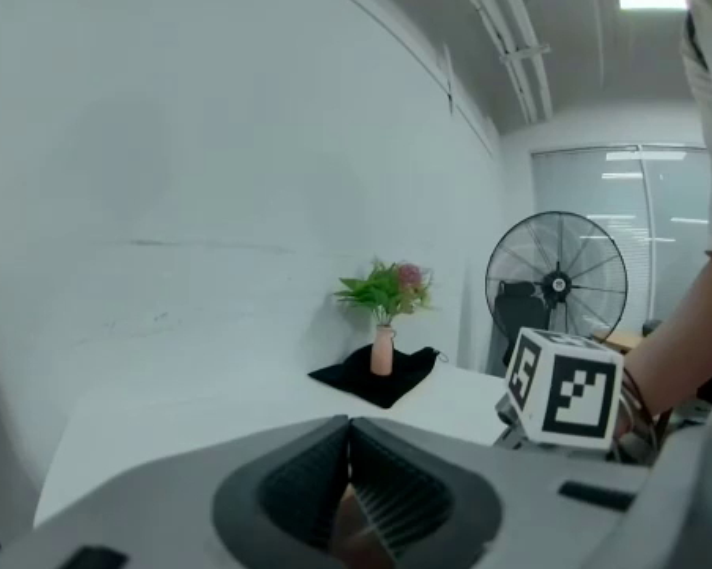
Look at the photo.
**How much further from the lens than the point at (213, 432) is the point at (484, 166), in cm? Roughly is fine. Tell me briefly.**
131 centimetres.

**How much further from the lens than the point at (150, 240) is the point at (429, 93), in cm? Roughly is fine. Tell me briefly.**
67 centimetres.

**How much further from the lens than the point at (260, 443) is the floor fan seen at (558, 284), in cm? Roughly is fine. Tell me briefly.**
99 centimetres.

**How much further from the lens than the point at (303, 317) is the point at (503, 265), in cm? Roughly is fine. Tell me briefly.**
69 centimetres.

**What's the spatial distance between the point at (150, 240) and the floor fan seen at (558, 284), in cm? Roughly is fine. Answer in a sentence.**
They're about 163 centimetres apart.

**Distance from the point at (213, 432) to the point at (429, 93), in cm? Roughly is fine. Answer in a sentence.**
They're about 151 centimetres apart.

